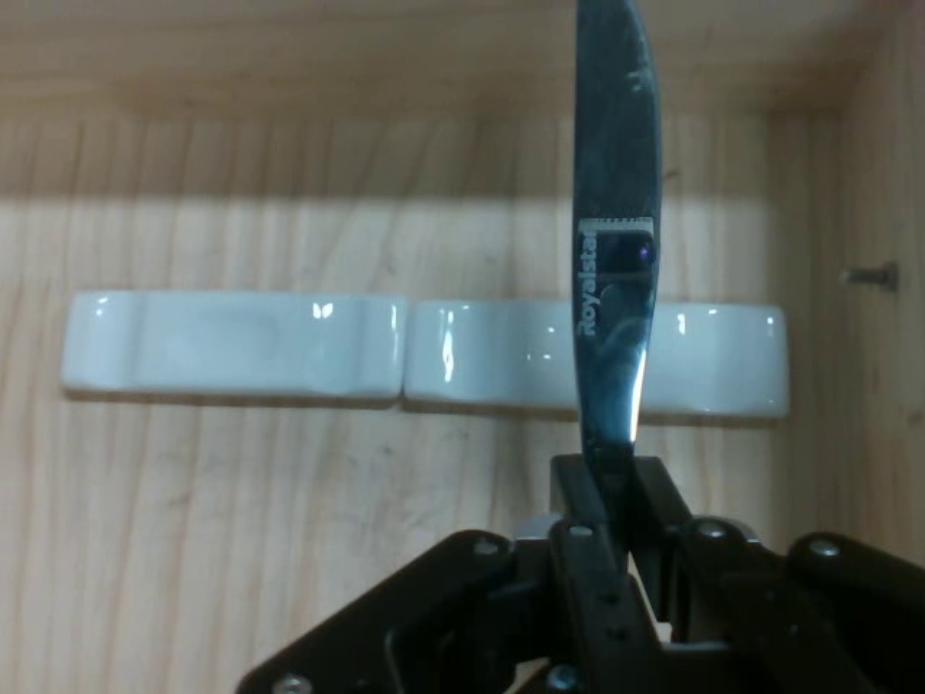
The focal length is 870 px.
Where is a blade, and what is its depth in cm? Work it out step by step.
Position in the image: (617, 140)
Opposite edges: (573, 233), (658, 233)
Apparent size = 658 - 573 = 85 px
True size ~ 1.7 cm
Depth = focal length * true size / apparent size = 870 * 1.7 / 85 = 17.4 cm
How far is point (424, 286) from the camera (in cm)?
28.4
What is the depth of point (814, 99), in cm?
26.8
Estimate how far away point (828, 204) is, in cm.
27.1
